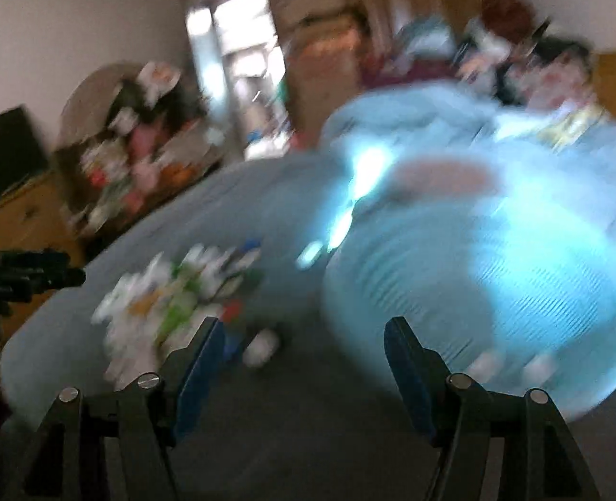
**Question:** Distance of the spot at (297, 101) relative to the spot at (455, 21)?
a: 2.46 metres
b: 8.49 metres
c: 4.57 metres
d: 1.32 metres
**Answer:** d

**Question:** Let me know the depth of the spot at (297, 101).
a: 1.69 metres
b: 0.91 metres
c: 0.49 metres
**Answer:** a

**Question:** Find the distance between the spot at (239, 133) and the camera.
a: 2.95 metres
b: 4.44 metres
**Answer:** a

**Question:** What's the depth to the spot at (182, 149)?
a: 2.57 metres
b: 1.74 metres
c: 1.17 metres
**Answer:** b

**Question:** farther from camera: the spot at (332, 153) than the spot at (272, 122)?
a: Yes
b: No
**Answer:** b

